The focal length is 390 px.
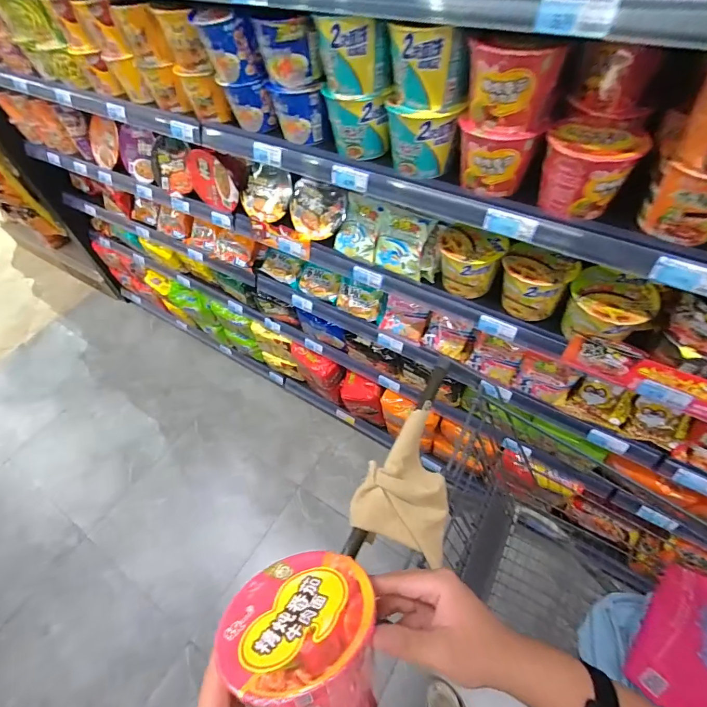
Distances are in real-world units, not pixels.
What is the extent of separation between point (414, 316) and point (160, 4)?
2.774ft

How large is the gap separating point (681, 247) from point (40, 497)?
223.4 cm

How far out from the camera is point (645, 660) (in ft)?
2.53

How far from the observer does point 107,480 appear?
1688 millimetres

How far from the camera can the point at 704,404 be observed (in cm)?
68.7

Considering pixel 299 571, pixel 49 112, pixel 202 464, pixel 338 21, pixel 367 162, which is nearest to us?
pixel 299 571

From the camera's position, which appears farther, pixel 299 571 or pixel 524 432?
pixel 524 432

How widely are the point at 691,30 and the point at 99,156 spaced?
63.60 inches

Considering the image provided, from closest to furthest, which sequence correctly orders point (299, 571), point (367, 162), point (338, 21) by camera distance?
point (299, 571) < point (338, 21) < point (367, 162)

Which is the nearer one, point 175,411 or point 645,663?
point 645,663

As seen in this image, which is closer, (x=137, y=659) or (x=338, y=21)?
(x=338, y=21)

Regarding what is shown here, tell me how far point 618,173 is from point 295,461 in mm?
1511

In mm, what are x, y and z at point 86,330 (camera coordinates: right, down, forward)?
(-1504, -127, 2215)

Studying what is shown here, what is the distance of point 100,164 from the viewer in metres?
1.37

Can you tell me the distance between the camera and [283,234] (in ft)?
3.46

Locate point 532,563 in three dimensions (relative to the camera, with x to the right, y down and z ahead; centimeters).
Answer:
(47.6, 56.0, 104.7)

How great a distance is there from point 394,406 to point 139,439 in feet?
4.04

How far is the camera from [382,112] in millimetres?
694

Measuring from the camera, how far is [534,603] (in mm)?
1033

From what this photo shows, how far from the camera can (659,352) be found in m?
0.70

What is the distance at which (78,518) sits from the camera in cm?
159.5

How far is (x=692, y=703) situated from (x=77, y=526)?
1.91m

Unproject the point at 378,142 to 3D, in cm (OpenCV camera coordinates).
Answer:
(4.8, -40.1, 74.8)
